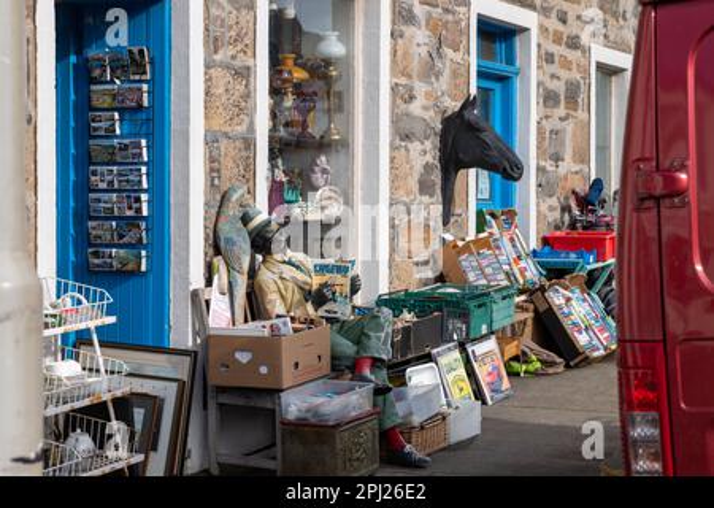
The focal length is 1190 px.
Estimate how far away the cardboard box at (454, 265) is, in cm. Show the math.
Edges: (451, 240), (455, 284)
True span ≈ 34.9 cm
Apparent span = √((455 - 451)² + (284 - 240)²) = 44 px
Depth = focal length × true span / apparent span = 1190 × 34.9 / 44 = 943.9 cm
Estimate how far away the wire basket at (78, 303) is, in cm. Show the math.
Edges: (43, 318), (116, 318)
True span ≈ 33.0 cm
Apparent span = 116 - 43 = 73 px
Depth = focal length × true span / apparent span = 1190 × 33.0 / 73 = 537.9 cm
